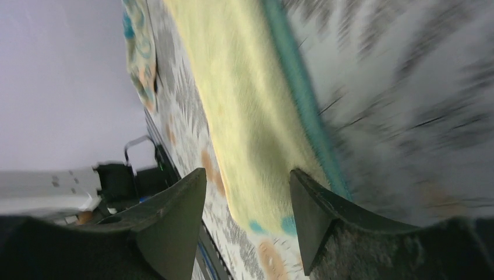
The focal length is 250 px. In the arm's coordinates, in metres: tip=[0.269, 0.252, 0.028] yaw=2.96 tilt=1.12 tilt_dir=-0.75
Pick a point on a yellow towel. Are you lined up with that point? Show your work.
Yellow towel: at (261, 145)
Spot straight below the gripper: (280, 163)
Gap right in the picture ≈ -0.017 m
Gap up in the picture ≈ 0.007 m
Picture right, in the arm's axes = (cos(yaw), sin(yaw)) = (cos(2.96), sin(2.96)) = (-0.984, 0.181)
Picture up, in the arm's axes = (-sin(yaw), cos(yaw)) = (-0.181, -0.984)
Move = gap right * picture right + gap up * picture up = -0.017 * (-0.984, 0.181) + 0.007 * (-0.181, -0.984) = (0.015, -0.010) m
Goal = tip + move = (0.269, 0.252) + (0.015, -0.010) = (0.284, 0.242) m
Length of the move = sqrt(0.015^2 + (-0.010)^2) = 0.018 m
Lined up (within 0.02 m)? 0.018 < 0.02, so yes
